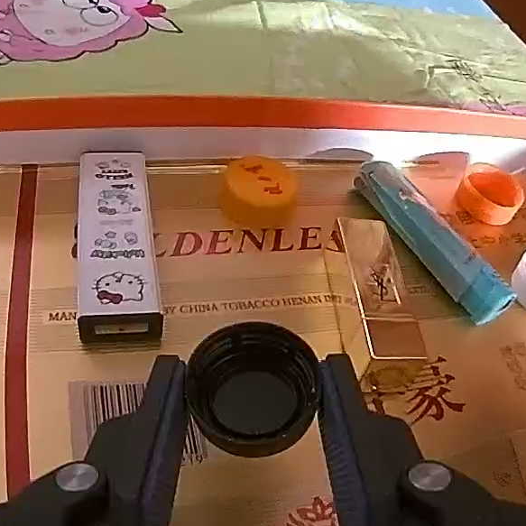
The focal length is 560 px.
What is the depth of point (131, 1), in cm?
31.4
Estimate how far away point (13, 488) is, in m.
0.12
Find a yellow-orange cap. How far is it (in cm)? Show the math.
Pixel: (259, 189)
Endpoints: (217, 193), (298, 193)
Size in the image = 298 - 217 = 81 px
Real size ≈ 2.9 cm
Distance from the camera = focal length · real size / size in the image = 560 · 2.9 / 81 = 20.0 cm
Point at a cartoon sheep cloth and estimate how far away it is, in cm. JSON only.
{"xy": [45, 22], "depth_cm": 28.4}
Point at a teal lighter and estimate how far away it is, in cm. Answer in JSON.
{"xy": [433, 250], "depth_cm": 19.8}
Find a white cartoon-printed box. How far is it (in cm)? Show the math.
Pixel: (119, 252)
Endpoints: (76, 249), (153, 247)
Size in the image = √((153 - 76)² + (249 - 247)²) = 77 px
Real size ≈ 2.4 cm
Distance from the camera = focal length · real size / size in the image = 560 · 2.4 / 77 = 17.5 cm
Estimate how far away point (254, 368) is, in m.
0.12
